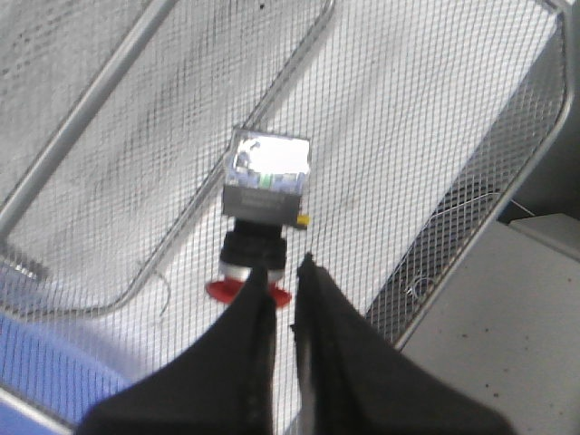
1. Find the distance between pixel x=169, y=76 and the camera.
293 mm
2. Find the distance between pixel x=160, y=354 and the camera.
300 mm
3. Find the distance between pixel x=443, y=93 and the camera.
299 mm
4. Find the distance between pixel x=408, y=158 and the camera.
299 mm
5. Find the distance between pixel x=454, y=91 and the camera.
299 mm
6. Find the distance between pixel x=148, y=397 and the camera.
61 mm
